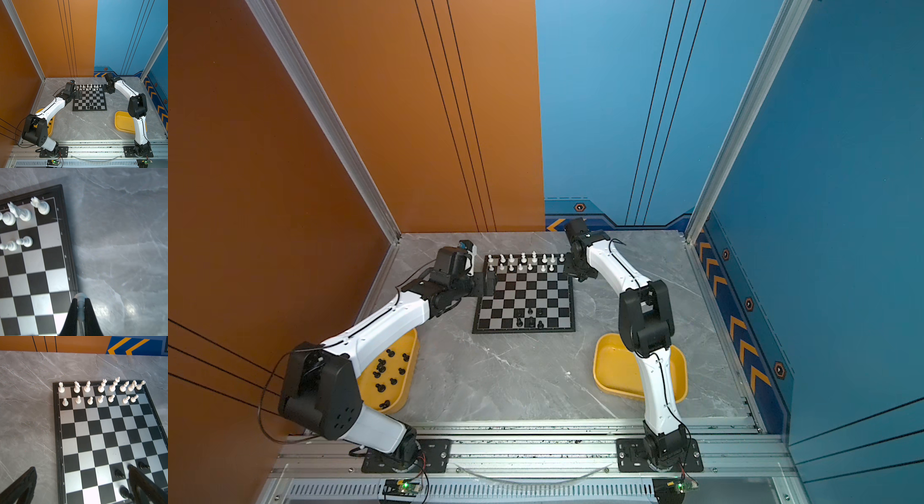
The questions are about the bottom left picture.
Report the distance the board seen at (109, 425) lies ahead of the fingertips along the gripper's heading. About 6.5 in.
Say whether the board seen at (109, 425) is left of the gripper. no
